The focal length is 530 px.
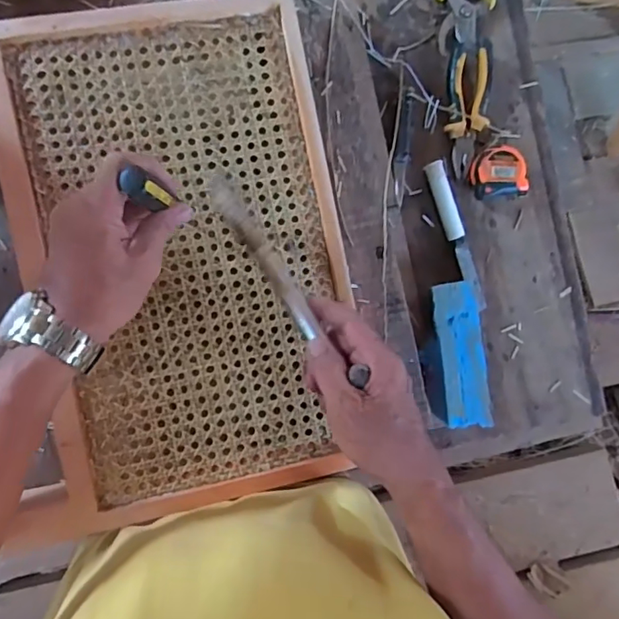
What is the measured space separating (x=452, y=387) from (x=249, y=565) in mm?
360

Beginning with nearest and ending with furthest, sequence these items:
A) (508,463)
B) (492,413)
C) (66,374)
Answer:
(66,374) → (492,413) → (508,463)

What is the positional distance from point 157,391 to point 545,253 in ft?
1.655

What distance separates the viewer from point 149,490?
1.623 feet

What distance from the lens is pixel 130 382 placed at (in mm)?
496

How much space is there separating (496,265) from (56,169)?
51.6cm

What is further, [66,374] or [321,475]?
[321,475]

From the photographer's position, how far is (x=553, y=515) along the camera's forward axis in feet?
4.729

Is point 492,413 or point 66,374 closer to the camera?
point 66,374

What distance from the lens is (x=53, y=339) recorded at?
1.088ft

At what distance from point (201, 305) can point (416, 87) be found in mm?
381

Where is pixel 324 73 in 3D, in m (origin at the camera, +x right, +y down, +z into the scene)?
(0.015, -0.250, 0.576)

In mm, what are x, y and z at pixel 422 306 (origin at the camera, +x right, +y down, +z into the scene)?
(133, -2, 635)

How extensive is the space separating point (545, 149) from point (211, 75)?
0.426 metres

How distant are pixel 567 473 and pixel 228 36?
4.540ft

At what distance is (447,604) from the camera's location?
0.369 m

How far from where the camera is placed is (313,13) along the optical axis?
22.53 inches

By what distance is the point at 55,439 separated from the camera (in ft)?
1.562

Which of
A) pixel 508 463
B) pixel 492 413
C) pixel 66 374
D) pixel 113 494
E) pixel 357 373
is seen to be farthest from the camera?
pixel 508 463

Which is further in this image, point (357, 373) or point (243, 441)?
point (243, 441)

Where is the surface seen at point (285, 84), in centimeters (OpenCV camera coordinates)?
(-2.5, -22.7, 54.3)

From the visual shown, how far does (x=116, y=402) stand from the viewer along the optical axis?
492 mm

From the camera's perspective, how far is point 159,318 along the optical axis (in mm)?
507
